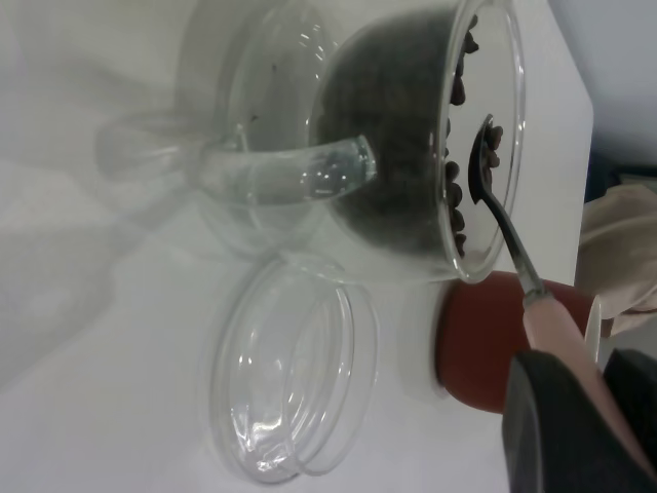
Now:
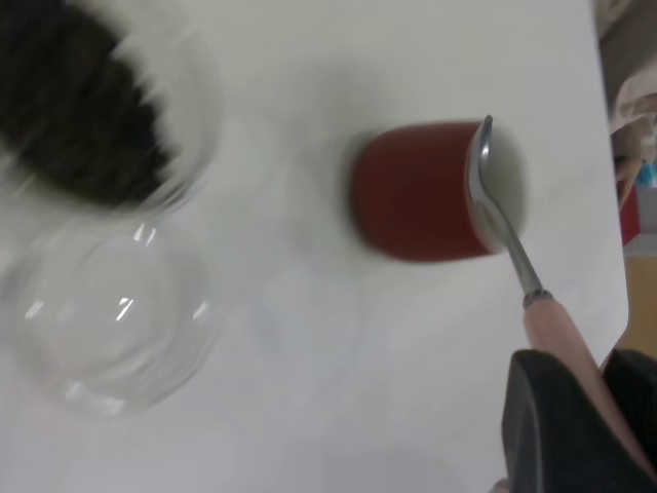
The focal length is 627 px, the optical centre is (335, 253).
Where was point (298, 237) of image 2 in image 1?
[402, 346]
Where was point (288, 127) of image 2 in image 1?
hidden
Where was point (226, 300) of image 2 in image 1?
[349, 388]
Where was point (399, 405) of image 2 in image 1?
out of view
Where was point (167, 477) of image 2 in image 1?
out of view
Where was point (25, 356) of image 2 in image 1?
[221, 385]
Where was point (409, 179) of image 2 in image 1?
[516, 324]
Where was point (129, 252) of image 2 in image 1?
[313, 308]
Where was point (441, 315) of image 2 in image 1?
[456, 469]
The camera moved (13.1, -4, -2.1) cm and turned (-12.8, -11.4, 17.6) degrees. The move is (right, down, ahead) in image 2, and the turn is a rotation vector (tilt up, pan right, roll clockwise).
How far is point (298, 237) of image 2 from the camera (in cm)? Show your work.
Same point in image 1: (402, 346)
Lens distortion: small
Without the rotation = (402, 346) rotated by (12.8, 11.4, -17.6) degrees = (535, 163)
Shift in x = 535 - 298 = 237 px
Pixels from centre = 535 - 335 = 200 px
Depth = (focal length * move right - pixels from centre * move ahead) / shift = (627 * 13.1 - 200 * (-2.1)) / 237 = (8213.7 - (-420)) / 237 = 8633.7 / 237 = 36.4 cm
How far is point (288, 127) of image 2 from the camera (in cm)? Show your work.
Same point in image 1: hidden, so can't triangulate
Depth by eye: about 35.9 cm
